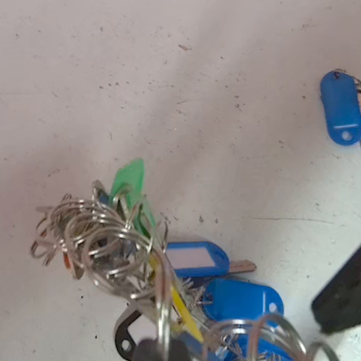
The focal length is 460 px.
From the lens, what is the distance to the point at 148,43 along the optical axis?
1.041ft

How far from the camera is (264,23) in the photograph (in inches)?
12.55

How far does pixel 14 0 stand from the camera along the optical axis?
32.7 centimetres

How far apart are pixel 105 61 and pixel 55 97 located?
0.042 m

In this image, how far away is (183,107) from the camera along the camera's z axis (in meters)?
0.307

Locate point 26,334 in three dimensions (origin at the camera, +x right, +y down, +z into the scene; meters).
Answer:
(-0.092, 0.083, 0.280)

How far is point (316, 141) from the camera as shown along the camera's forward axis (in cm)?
30.0

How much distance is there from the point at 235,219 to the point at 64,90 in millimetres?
142

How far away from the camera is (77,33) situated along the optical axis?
0.320 m

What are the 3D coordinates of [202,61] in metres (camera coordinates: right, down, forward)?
(0.015, -0.080, 0.313)

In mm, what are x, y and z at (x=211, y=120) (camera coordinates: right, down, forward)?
(20, -39, 304)

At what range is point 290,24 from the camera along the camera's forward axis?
318mm

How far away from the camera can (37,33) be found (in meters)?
0.321

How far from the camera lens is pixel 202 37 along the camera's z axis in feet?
1.041
